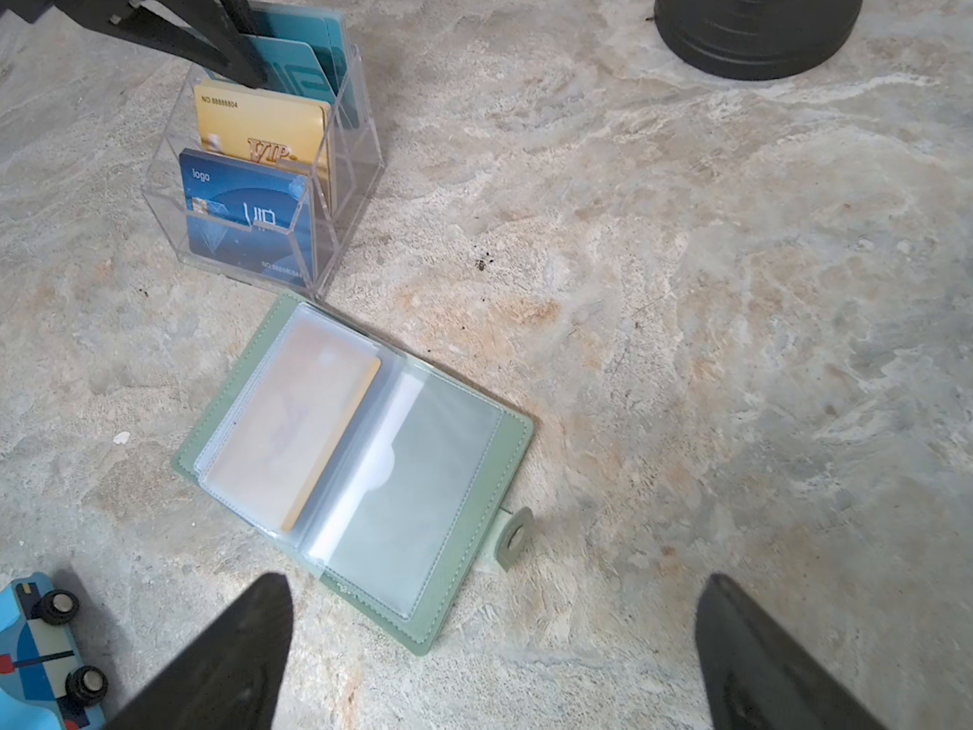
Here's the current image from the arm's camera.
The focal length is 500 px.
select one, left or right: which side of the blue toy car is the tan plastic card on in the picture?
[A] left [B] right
B
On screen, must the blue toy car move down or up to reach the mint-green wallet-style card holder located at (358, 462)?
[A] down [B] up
B
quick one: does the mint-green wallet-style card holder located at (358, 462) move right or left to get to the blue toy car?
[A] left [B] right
A
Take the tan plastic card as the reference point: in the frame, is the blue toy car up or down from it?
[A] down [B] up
A
